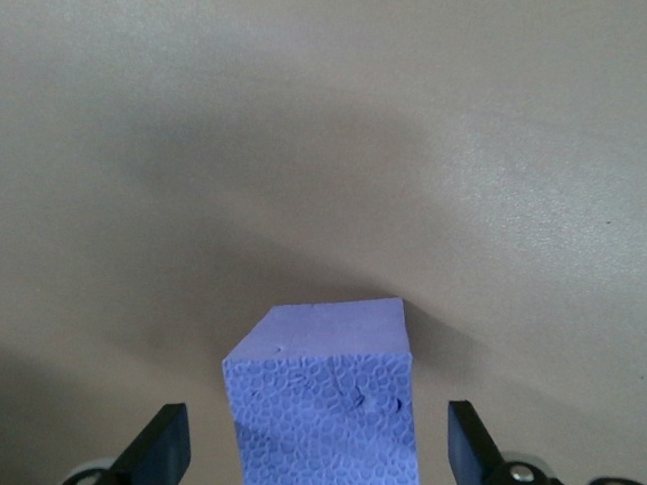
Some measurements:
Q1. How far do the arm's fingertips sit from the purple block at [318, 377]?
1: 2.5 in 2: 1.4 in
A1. 2

